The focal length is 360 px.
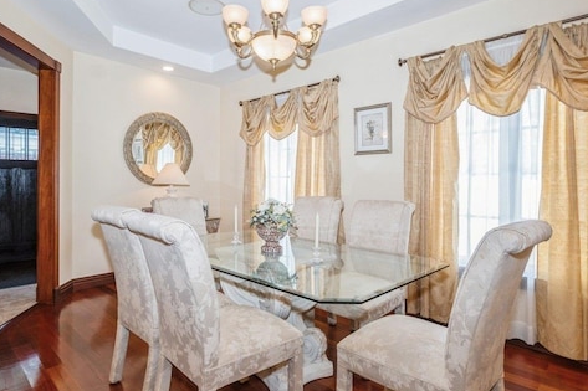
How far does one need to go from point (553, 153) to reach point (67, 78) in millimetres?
4260

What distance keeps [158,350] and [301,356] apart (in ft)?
2.36

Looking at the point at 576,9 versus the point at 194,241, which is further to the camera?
the point at 576,9

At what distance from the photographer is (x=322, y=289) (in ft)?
5.35

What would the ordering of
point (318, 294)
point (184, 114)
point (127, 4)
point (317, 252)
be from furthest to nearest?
point (184, 114), point (127, 4), point (317, 252), point (318, 294)

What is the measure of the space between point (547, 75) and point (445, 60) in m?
0.70

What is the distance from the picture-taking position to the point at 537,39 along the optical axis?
2.57m

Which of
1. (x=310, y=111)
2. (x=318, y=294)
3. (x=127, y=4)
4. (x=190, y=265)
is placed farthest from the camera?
(x=310, y=111)

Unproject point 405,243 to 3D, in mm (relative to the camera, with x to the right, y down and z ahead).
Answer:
(754, 334, 2515)

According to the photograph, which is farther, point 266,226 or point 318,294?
point 266,226

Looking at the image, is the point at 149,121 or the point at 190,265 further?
the point at 149,121

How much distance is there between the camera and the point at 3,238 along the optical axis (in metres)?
4.73

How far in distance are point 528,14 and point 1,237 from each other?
6.31 metres

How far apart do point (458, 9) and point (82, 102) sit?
366cm

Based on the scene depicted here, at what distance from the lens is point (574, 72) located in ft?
7.91

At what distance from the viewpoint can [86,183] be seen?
3802mm

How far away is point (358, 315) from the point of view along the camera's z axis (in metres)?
2.18

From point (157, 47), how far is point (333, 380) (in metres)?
3.68

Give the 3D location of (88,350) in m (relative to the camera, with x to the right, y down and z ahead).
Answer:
(-1.44, 1.09, 2.40)

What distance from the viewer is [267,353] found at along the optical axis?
155 cm

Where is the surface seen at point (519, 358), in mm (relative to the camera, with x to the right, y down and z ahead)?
(1508, 1102, 2517)

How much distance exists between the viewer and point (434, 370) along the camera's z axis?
137 centimetres

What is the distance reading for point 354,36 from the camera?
3420mm
